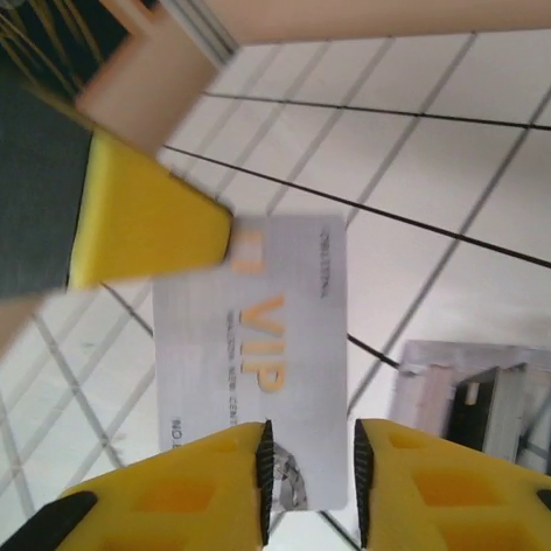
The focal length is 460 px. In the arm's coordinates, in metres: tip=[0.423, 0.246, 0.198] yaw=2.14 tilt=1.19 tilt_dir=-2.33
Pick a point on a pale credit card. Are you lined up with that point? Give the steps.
Pale credit card: at (251, 328)
Going straight down, the gripper lands at: (515, 547)
Offset right in the image: about -0.023 m
Offset up in the image: about 0.037 m
Image right, in the arm's axes = (cos(yaw), sin(yaw)) = (cos(2.14), sin(2.14)) = (-0.539, 0.842)
Image up, in the arm's axes = (-sin(yaw), cos(yaw)) = (-0.842, -0.539)
Move = offset right * image right + offset up * image up = -0.023 * (-0.539, 0.842) + 0.037 * (-0.842, -0.539) = (-0.019, -0.039) m
New position = tip + move = (0.423, 0.246) + (-0.019, -0.039) = (0.404, 0.207) m
Length of the move = sqrt((-0.019)^2 + (-0.039)^2) = 0.043 m
Lined up (within 0.02 m)? 0.043 >= 0.02, so no
